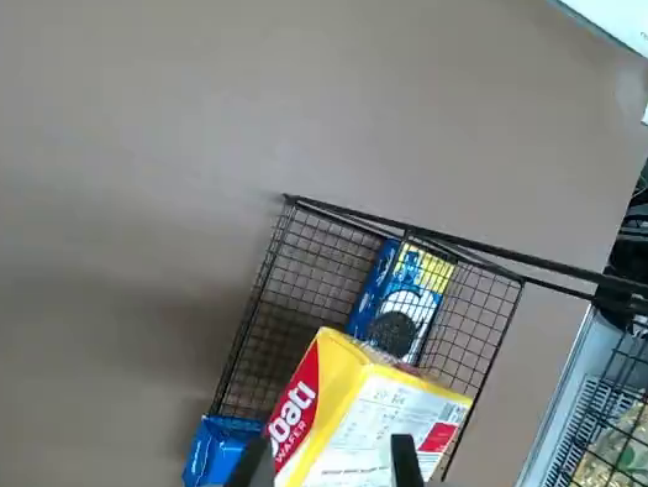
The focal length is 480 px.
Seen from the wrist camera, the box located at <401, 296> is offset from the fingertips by 4.7 centimeters right.
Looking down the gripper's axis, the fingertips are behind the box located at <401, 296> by 31.2 centimeters.
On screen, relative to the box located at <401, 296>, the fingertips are lower.
